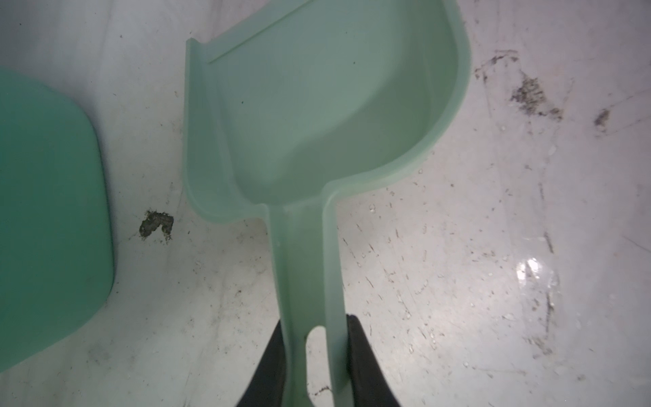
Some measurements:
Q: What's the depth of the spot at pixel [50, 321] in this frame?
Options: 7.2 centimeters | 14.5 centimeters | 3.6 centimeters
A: 14.5 centimeters
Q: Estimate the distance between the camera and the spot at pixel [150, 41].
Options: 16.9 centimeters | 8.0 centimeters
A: 16.9 centimeters
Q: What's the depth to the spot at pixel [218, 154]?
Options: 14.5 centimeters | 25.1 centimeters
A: 14.5 centimeters
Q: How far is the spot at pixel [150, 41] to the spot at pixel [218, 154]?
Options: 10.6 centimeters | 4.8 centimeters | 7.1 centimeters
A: 10.6 centimeters
